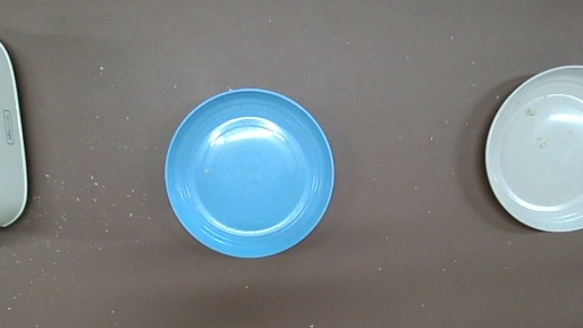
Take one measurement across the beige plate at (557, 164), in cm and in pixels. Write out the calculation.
True size ≈ 19.6 cm
Edge pixels: (548, 69), (548, 230)
Size in pixels = 230 - 69 = 161 px
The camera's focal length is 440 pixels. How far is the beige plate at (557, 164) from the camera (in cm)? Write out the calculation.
Distance = focal length · true size / size in pixels = 440 · 19.6 / 161 = 53.6 cm
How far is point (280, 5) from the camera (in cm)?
51.5
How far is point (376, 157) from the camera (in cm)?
54.5
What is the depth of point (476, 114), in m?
0.540
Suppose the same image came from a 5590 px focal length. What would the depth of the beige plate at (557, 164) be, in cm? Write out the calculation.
Distance = focal length · true size / size in pixels = 5590 · 19.6 / 161 = 680.5 cm
